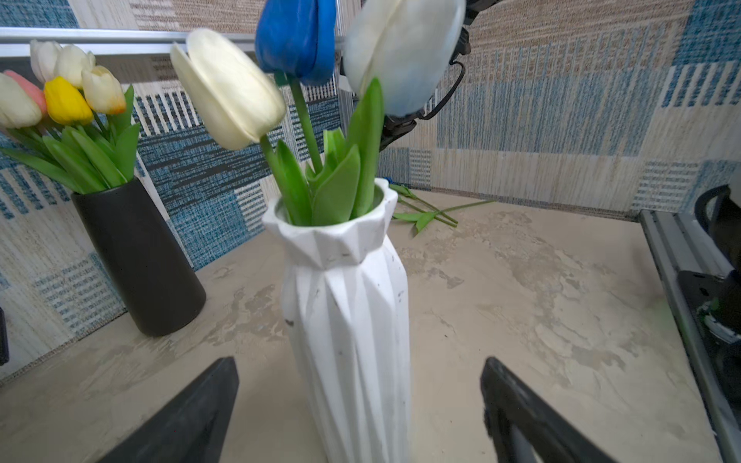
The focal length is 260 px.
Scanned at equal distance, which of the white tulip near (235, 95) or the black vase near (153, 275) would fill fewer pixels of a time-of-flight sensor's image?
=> The white tulip
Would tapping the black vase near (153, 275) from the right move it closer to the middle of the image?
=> No
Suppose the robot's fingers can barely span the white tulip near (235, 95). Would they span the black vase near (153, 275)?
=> No
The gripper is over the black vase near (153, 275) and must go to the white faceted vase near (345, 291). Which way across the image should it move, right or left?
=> Right
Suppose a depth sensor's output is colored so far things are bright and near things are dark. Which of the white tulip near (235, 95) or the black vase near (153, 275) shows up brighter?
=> The black vase
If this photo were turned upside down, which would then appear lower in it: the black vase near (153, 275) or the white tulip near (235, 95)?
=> The white tulip
